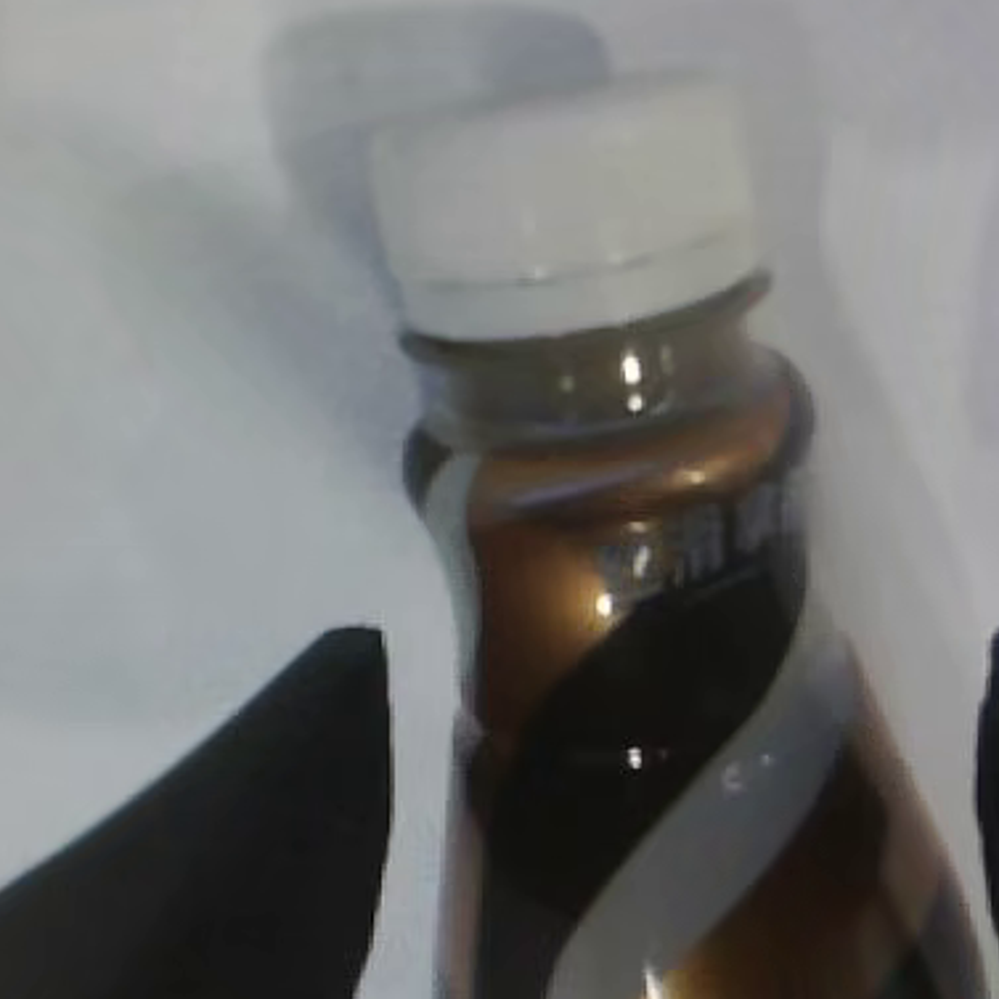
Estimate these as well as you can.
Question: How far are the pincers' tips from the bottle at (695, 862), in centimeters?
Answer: 1.8

